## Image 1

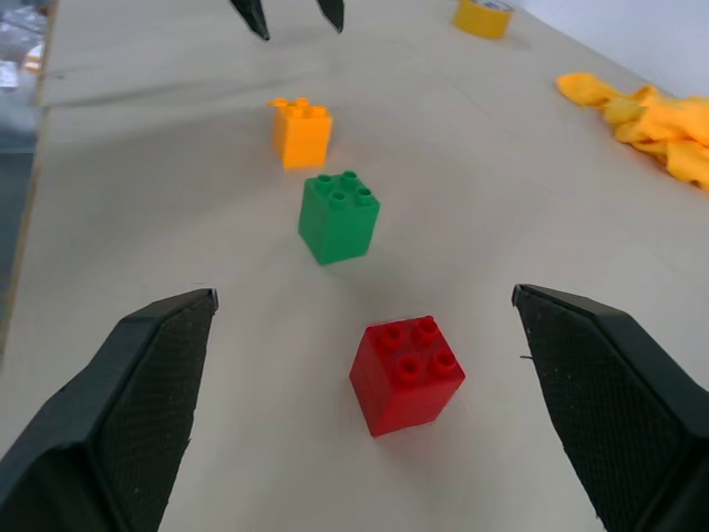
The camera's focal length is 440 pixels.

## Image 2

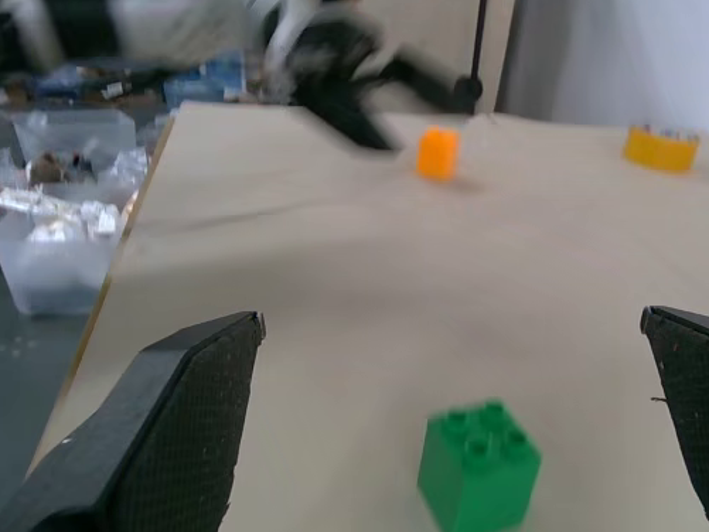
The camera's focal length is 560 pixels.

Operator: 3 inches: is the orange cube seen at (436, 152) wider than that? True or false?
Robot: False.
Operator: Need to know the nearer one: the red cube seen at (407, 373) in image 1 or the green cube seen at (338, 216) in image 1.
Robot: The nearer one is the red cube.
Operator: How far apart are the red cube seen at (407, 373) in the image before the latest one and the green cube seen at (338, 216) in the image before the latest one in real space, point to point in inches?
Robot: Around 3.7 inches, point to point.
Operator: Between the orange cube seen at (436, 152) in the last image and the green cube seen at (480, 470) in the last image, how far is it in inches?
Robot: The distance is about 15.4 inches.
